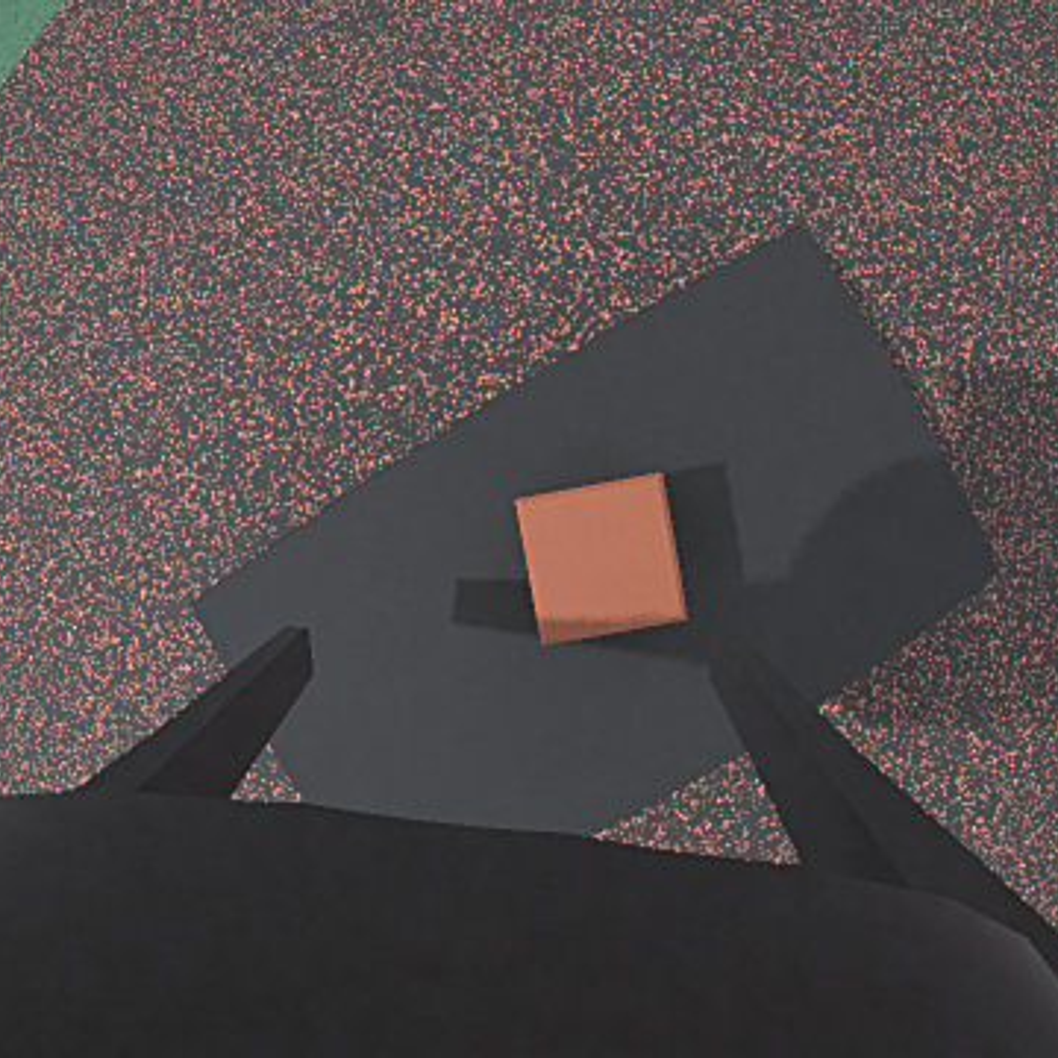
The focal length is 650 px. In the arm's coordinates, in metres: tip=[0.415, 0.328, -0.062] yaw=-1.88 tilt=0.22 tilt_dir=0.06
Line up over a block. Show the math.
Block: at (601, 559)
Spot straight below the gripper: (527, 626)
Offset right in the picture ≈ 0.017 m
Offset up in the picture ≈ 0.018 m
Picture right, in the arm's axes = (cos(yaw), sin(yaw)) = (cos(-1.88), sin(-1.88)) = (-0.304, -0.953)
Picture up, in the arm's axes = (-sin(yaw), cos(yaw)) = (0.953, -0.304)
Move = offset right × picture right + offset up × picture up = 0.017 × (-0.304, -0.953) + 0.018 × (0.953, -0.304) = (0.012, -0.022) m
Target = tip + move = (0.415, 0.328) + (0.012, -0.022) = (0.427, 0.306) m
Length of the move = √(0.012² + (-0.022)²) = 0.025 m
Lined up to begin with (within 0.02 m)? 0.025 ≥ 0.02, so no
